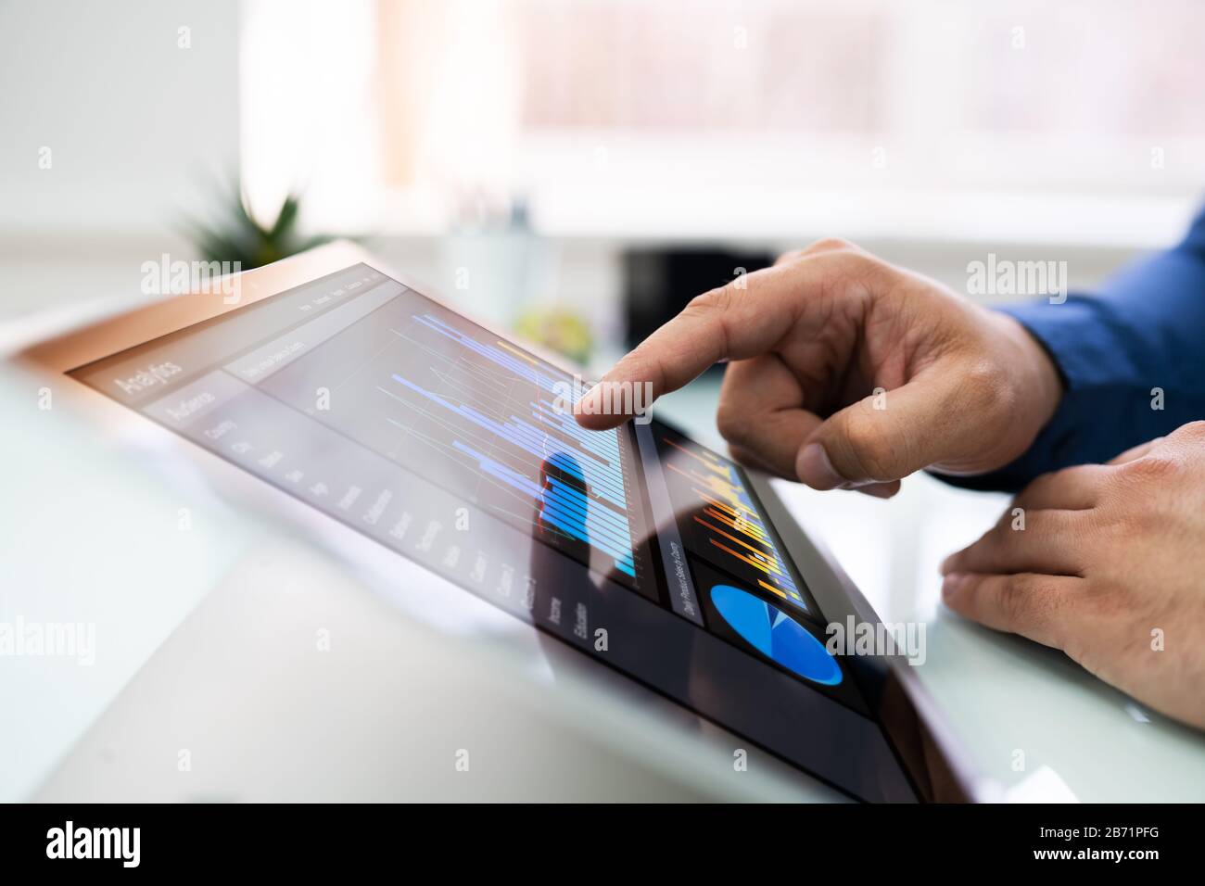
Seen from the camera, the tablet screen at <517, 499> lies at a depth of 0.26 m.
